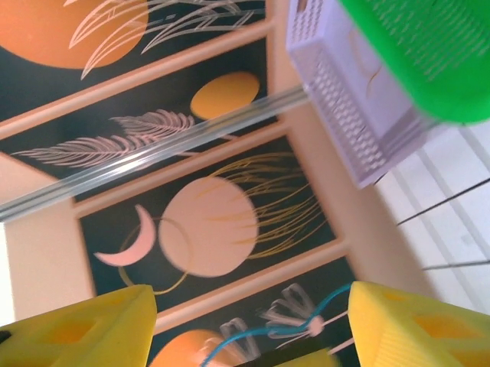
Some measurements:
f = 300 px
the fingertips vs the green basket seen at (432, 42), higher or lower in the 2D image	lower
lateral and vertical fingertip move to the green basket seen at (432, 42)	18.1 cm to the right, 6.8 cm up
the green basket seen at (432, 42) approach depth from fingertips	25.8 cm
